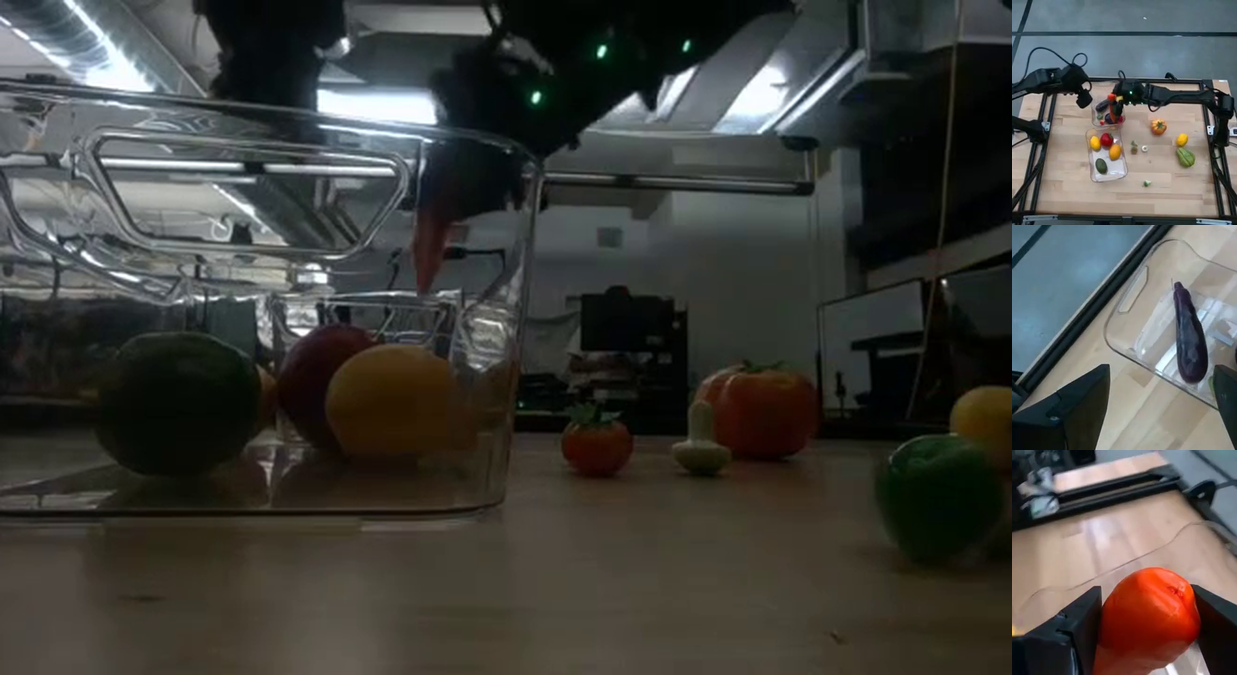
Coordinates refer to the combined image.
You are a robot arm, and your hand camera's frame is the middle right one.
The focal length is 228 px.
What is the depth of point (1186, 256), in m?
0.40
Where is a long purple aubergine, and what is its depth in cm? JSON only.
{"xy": [1189, 339], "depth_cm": 32.1}
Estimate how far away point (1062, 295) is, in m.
1.38
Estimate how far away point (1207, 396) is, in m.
0.33
